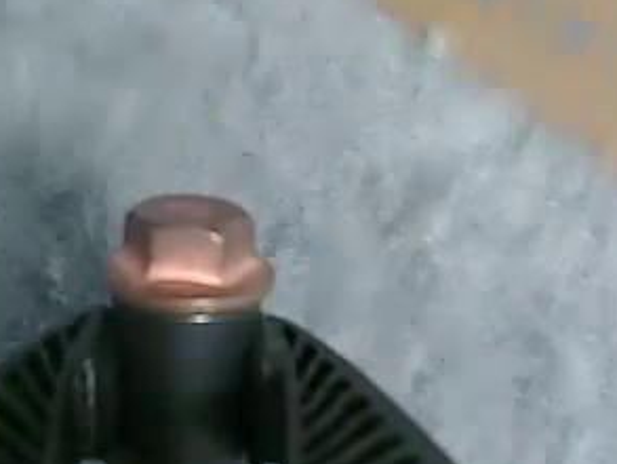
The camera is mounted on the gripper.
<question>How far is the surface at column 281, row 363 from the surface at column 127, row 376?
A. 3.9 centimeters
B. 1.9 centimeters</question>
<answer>B.</answer>
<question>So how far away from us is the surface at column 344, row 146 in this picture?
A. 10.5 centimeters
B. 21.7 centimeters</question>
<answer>B.</answer>
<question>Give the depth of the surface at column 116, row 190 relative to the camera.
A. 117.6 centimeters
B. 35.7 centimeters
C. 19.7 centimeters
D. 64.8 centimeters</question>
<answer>C.</answer>
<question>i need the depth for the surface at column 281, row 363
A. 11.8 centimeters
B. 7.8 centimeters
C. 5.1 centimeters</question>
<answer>A.</answer>
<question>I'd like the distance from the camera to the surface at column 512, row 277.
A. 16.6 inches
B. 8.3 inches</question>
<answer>B.</answer>
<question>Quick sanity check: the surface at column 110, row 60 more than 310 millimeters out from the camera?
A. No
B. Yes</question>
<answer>A.</answer>
